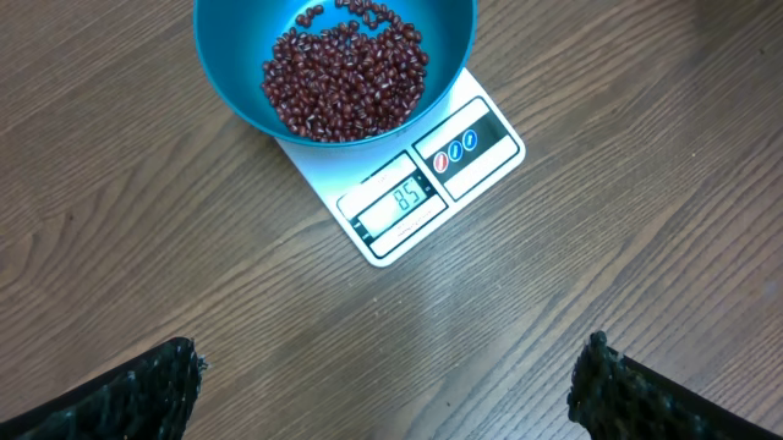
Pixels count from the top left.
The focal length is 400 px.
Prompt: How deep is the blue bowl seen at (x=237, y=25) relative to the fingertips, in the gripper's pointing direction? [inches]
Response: Approx. 8.9 in

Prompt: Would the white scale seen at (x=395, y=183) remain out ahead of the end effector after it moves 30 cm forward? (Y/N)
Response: N

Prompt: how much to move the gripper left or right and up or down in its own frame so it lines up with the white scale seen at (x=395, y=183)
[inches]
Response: 0.1 in right, 1.4 in down

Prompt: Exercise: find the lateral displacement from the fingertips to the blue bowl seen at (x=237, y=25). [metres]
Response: 0.105 m left

